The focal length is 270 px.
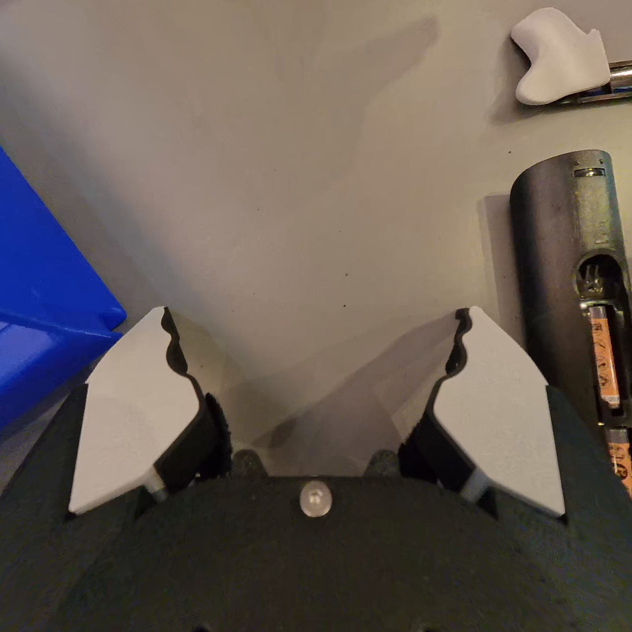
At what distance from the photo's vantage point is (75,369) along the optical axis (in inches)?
4.59

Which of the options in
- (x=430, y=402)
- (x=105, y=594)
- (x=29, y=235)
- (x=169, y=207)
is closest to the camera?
(x=105, y=594)

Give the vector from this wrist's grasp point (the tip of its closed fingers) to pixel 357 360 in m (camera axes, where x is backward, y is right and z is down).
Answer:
(0.011, 0.020, 0.033)

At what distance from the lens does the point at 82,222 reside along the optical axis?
13.8 centimetres

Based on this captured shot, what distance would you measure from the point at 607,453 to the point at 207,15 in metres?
0.29

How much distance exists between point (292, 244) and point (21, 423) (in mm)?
159

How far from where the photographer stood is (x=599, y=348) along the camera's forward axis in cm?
11.3

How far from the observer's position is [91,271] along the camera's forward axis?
5.14 inches

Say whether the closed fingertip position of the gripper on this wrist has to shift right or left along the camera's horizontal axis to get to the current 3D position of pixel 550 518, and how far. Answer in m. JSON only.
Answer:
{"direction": "right", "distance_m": 0.044}

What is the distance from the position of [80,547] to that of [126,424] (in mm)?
25

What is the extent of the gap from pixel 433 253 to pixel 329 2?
0.15 metres

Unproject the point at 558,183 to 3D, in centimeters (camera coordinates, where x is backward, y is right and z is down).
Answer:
(-11.7, 10.7, -5.9)

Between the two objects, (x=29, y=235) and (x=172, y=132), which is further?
(x=172, y=132)

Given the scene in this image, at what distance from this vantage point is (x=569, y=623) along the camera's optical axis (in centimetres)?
3.6

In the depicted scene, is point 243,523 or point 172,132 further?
point 172,132

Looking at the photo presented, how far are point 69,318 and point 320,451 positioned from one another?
0.11m

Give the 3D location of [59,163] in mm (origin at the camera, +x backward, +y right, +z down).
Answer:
(-141, -136, -81)

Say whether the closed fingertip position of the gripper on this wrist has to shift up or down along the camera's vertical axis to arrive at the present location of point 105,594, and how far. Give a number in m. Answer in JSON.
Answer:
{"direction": "down", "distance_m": 0.051}

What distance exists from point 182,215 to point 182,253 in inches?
0.80

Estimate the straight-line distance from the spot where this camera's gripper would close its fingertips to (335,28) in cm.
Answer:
14.9

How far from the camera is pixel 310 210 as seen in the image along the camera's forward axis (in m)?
0.14

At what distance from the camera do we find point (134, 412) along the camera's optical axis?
0.07 metres

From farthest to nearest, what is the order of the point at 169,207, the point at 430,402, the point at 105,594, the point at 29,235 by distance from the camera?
the point at 169,207
the point at 29,235
the point at 430,402
the point at 105,594

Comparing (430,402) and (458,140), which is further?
(458,140)

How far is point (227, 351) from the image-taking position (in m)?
0.13

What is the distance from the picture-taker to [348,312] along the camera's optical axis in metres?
0.13

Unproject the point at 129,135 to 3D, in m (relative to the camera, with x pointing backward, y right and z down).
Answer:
(-0.142, -0.100, -0.096)
